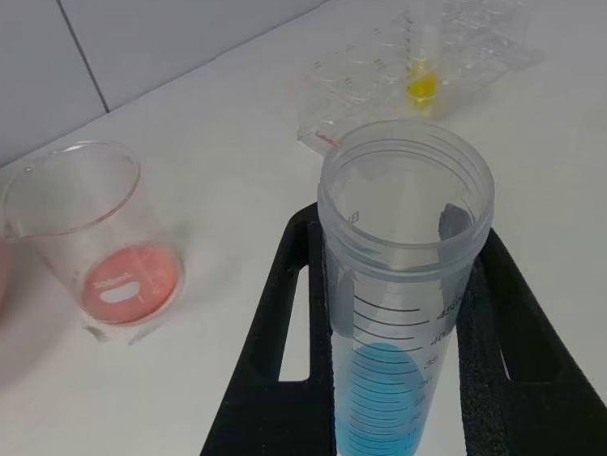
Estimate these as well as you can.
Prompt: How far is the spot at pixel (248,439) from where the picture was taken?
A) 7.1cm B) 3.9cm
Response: A)

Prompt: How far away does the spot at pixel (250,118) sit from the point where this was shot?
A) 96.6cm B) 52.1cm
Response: B)

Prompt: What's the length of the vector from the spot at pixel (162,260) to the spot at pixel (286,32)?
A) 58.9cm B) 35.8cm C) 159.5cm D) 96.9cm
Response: B)

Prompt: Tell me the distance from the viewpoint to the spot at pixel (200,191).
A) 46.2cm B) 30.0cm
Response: A)

